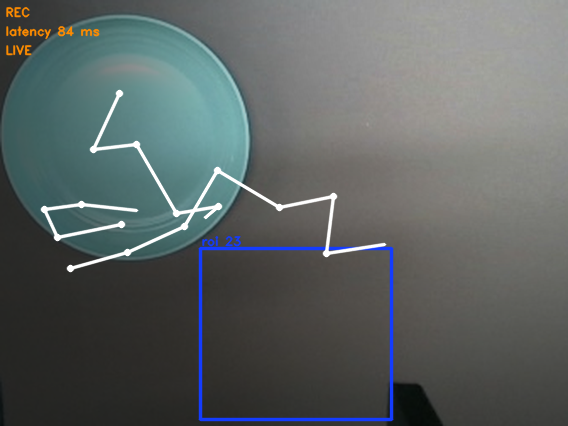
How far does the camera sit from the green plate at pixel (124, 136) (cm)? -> 53.2 cm
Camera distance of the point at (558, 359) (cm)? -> 60.8 cm
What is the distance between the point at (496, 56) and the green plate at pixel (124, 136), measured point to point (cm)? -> 31.3 cm
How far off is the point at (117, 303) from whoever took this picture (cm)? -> 57.3 cm
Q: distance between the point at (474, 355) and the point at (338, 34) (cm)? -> 30.8 cm
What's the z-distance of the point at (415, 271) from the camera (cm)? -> 58.1 cm
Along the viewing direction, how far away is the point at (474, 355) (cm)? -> 60.3 cm
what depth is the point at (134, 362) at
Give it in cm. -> 58.8 cm
